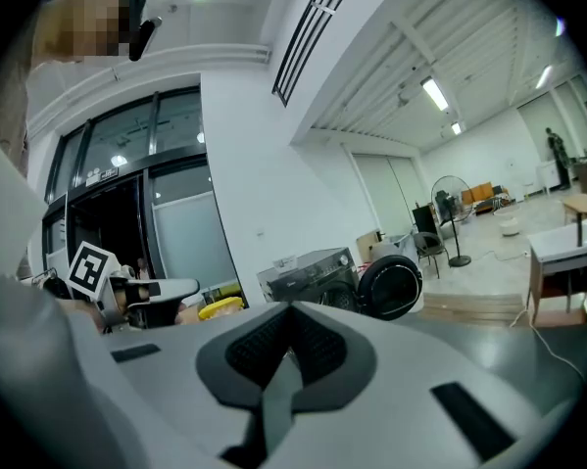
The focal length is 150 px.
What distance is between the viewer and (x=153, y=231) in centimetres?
140.2

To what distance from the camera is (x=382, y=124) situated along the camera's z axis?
2.332 m

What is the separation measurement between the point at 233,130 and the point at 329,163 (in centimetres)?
152.2

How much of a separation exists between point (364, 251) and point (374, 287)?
1.357 m

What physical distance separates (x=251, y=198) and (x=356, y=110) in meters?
2.161

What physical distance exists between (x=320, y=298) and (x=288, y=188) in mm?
1404

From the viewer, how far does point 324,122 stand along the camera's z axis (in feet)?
6.580

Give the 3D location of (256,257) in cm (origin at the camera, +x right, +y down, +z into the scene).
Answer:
(-40.7, 26.0, 157.9)

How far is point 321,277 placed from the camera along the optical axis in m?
0.845

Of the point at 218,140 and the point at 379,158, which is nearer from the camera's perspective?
the point at 218,140

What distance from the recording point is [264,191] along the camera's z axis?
67.63 inches

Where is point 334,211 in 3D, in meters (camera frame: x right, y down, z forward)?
(0.586, -0.318, 2.047)

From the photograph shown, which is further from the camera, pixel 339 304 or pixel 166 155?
pixel 166 155

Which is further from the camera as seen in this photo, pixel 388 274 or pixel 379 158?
pixel 379 158

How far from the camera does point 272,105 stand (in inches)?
78.32

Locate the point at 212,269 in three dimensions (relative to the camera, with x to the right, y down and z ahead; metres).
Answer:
(-1.001, 0.444, 1.662)

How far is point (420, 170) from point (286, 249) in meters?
5.034

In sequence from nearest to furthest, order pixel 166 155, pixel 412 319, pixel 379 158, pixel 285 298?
pixel 285 298 < pixel 412 319 < pixel 166 155 < pixel 379 158

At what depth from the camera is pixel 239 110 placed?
69.03 inches

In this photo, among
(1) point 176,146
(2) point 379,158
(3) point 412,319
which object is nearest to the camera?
(3) point 412,319

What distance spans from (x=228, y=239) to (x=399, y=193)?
3.804 metres

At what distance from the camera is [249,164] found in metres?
1.697

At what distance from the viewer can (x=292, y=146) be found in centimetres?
197.9
